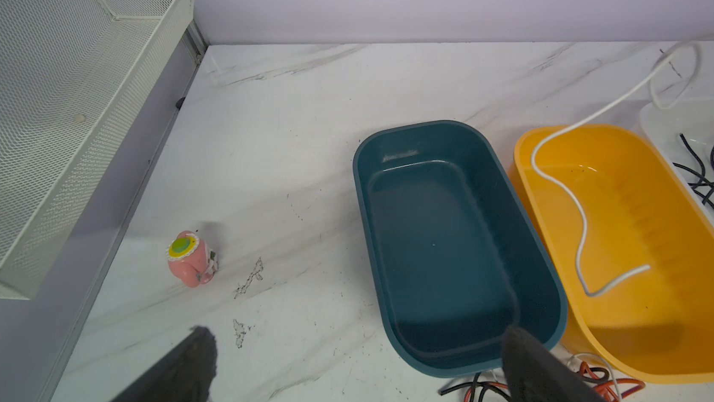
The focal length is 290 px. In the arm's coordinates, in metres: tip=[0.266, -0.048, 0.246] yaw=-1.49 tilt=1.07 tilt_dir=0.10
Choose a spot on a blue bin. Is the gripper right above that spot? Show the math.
Blue bin: at (464, 273)
Where the gripper would land: (365, 378)
Gap right in the image ≈ 0.113 m
Gap up in the image ≈ 0.091 m
Image right, in the arm's axes = (cos(yaw), sin(yaw)) = (cos(-1.49), sin(-1.49)) = (0.081, -0.997)
Image up, in the arm's axes = (-sin(yaw), cos(yaw)) = (0.997, 0.081)
Move = gap right · image right + gap up · image up = 0.113 · (0.081, -0.997) + 0.091 · (0.997, 0.081) = (0.100, -0.105) m
New position = tip + move = (0.266, -0.048) + (0.100, -0.105) = (0.366, -0.153) m
Length of the move = √(0.100² + (-0.105)²) = 0.145 m
Lined up (within 0.02 m)? 0.145 ≥ 0.02, so no
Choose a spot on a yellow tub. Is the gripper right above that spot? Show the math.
Yellow tub: at (682, 325)
Where the gripper would land: (365, 378)
Gap right in the image ≈ 0.322 m
Gap up in the image ≈ 0.039 m
Image right, in the arm's axes = (cos(yaw), sin(yaw)) = (cos(-1.49), sin(-1.49)) = (0.081, -0.997)
Image up, in the arm's axes = (-sin(yaw), cos(yaw)) = (0.997, 0.081)
Move = gap right · image right + gap up · image up = 0.322 · (0.081, -0.997) + 0.039 · (0.997, 0.081) = (0.065, -0.318) m
New position = tip + move = (0.266, -0.048) + (0.065, -0.318) = (0.331, -0.366) m
Length of the move = √(0.065² + (-0.318)²) = 0.325 m
Lined up (within 0.02 m)? 0.325 ≥ 0.02, so no
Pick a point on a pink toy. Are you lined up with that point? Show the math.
Pink toy: at (191, 259)
Where the gripper would land: (365, 378)
Gap right in the image ≈ -0.176 m
Gap up in the image ≈ 0.096 m
Image right, in the arm's axes = (cos(yaw), sin(yaw)) = (cos(-1.49), sin(-1.49)) = (0.081, -0.997)
Image up, in the arm's axes = (-sin(yaw), cos(yaw)) = (0.997, 0.081)
Move = gap right · image right + gap up · image up = -0.176 · (0.081, -0.997) + 0.096 · (0.997, 0.081) = (0.081, 0.183) m
New position = tip + move = (0.266, -0.048) + (0.081, 0.183) = (0.347, 0.135) m
Length of the move = √(0.081² + 0.183²) = 0.200 m
Lined up (within 0.02 m)? 0.200 ≥ 0.02, so no
